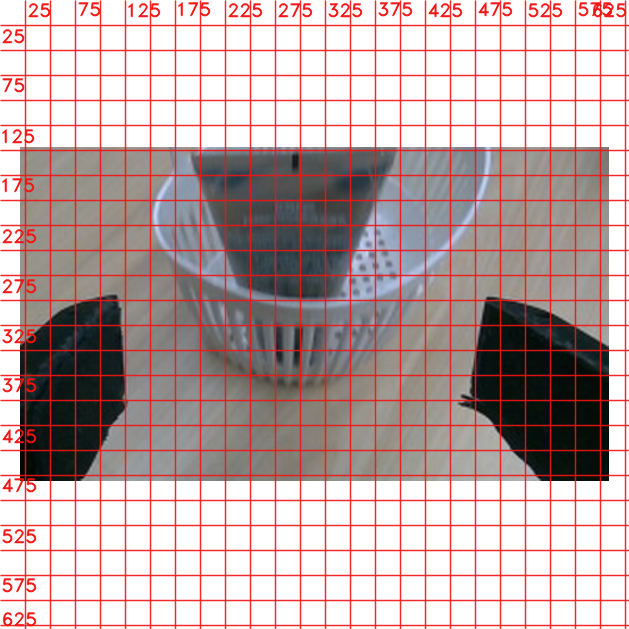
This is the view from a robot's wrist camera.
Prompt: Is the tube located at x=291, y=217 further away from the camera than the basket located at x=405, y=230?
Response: No

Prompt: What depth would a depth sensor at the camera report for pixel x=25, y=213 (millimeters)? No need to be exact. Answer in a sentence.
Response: It's about 301 mm away.

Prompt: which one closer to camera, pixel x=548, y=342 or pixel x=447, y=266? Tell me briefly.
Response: Closer: pixel x=548, y=342

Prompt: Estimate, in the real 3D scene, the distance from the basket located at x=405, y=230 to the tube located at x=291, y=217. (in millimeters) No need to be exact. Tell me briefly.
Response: ~154 mm

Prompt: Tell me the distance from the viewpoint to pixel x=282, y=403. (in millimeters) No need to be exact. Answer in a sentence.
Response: I'd say 249 mm.

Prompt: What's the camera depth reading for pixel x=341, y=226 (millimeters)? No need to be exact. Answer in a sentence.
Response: Its depth is about 161 mm.

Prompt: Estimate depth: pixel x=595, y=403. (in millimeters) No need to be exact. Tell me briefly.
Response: 75 mm, roughly.

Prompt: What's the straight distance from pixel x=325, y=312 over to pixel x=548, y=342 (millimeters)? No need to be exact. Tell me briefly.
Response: Somewhere around 95 mm.

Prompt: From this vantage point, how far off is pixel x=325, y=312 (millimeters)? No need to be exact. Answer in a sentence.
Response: I'd estimate 171 mm.

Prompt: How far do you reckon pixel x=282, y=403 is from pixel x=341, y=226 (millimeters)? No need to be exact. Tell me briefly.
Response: Approximately 121 mm.

